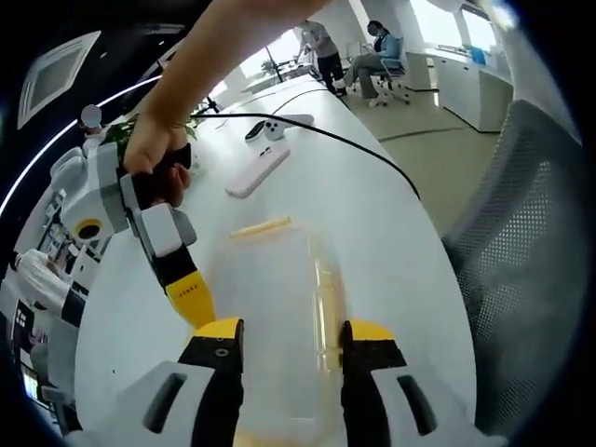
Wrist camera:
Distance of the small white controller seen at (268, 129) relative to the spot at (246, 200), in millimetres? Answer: 238
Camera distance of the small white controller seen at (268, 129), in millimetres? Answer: 459
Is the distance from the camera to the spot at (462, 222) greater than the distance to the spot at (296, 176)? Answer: nope
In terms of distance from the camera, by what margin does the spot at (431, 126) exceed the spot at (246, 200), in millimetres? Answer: 1143
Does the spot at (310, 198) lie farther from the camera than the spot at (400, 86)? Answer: nope
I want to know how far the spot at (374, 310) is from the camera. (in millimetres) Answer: 161
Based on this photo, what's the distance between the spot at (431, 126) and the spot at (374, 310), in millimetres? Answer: 2246
